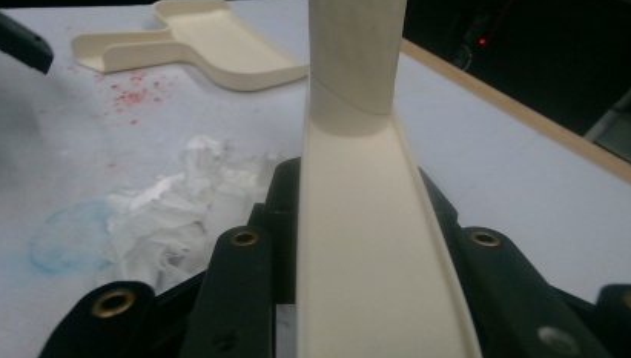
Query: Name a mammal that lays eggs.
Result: The platypus is a mammal that lays eggs.
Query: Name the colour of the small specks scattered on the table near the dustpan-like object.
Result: The specks are red.
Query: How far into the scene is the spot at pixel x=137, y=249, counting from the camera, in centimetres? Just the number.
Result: 16.9
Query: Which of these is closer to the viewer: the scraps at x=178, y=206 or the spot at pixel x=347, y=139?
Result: spot at pixel x=347, y=139
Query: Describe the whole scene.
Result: A pale tabletop is seen from behind a black gripper with a long cream-coloured piece in the middle. On the left are crumpled white tissue, a faint blue stain, scattered red bits and a cream object shaped like a dustpan. Beyond the table's light brown edge, the background is dark with a small red light.
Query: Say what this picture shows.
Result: A cream-coloured plastic tool reaches out between black gripper parts over a pale table with crumpled white tissue, red specks and a cream scoop-like object on it.
